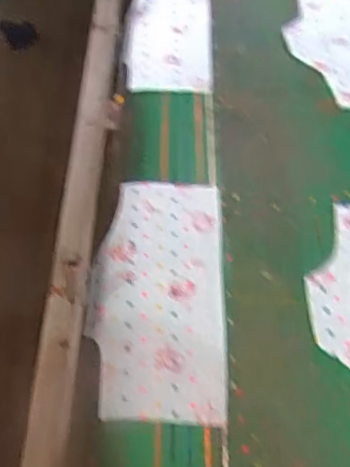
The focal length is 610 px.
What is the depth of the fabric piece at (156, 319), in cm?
66.7
